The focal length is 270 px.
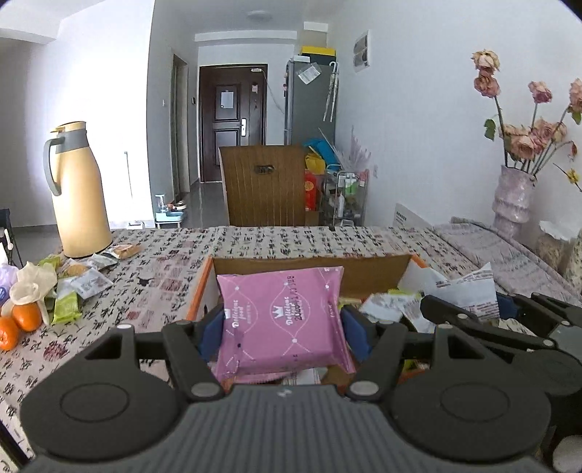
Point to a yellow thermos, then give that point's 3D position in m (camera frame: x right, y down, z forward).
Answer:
(78, 193), at (-0.455, -0.110, 0.462)

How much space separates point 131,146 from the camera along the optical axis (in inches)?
89.74

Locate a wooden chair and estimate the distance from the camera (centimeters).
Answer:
[264, 186], 118.6 centimeters

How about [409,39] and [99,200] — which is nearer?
[99,200]

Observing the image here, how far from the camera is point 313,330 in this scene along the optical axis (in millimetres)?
134

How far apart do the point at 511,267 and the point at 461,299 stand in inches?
21.65

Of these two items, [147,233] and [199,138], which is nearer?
[147,233]

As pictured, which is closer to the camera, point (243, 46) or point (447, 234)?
point (447, 234)

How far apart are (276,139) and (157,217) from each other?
2.666 meters

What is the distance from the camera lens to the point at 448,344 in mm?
80

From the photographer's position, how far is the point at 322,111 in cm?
279.0

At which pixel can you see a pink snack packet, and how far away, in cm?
(282, 320), 13.7 cm

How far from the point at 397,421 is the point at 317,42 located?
4050 mm

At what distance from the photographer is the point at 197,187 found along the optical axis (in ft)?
13.328

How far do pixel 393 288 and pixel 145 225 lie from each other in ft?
9.081

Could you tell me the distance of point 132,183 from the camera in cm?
243.7

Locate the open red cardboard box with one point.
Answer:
(309, 262)

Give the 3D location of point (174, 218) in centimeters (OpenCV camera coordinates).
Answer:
(-115.7, -25.8, 264.0)

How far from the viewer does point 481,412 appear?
41mm

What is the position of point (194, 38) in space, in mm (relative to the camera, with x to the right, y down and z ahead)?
(-1489, -3322, 3305)

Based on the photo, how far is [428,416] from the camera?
0.045 metres
